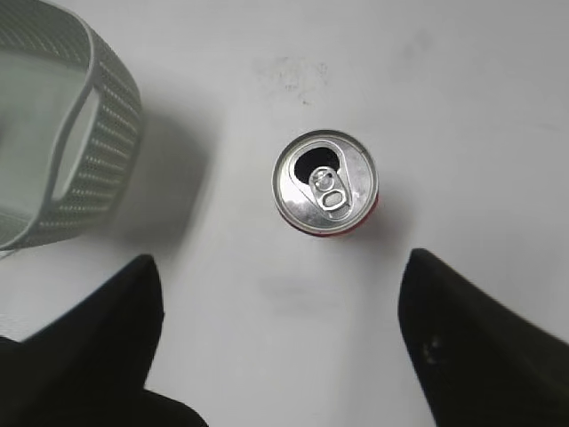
[request] Is the cola at column 324, row 182 less than 20 centimeters away from the gripper tips or not? Yes or no?
[reply] yes
